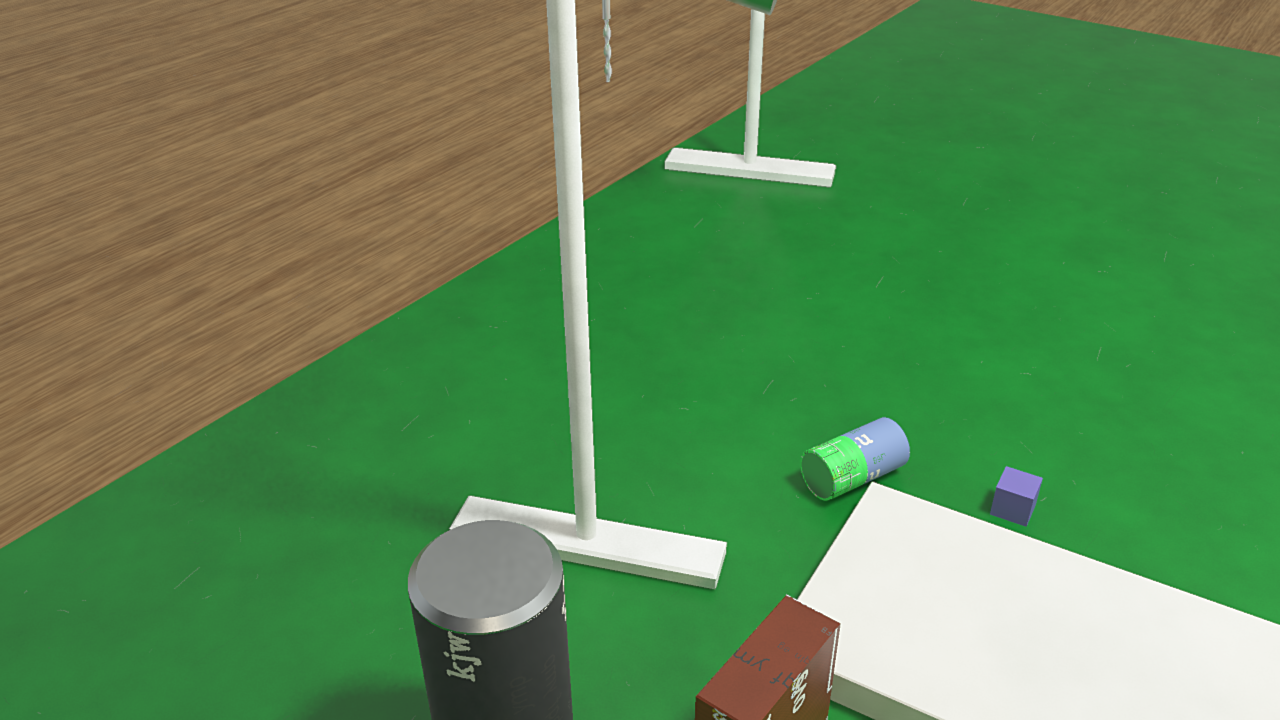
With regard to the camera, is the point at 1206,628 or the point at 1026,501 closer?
the point at 1206,628

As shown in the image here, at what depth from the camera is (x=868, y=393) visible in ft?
2.54

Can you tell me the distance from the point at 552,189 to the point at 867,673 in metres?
1.97

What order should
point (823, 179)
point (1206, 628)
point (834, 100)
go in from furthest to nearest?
point (834, 100), point (823, 179), point (1206, 628)

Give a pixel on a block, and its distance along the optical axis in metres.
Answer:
(1016,496), 0.656 metres

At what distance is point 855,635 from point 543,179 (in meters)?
2.00

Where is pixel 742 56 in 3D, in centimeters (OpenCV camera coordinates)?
(28.7, -84.9, 309.4)

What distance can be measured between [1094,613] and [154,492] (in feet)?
1.83

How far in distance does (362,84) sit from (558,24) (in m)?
2.64

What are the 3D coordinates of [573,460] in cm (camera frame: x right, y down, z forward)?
(-3.7, 5.5, 60.9)

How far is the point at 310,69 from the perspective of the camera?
3.04 m

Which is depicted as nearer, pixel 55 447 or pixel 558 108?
pixel 558 108

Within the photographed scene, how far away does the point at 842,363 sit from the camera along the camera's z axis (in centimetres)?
80.4

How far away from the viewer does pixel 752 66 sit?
3.283ft

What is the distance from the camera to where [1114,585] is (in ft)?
1.95

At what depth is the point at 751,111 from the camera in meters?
1.02

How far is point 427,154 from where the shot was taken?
2.57 m

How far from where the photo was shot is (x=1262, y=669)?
1.798 ft
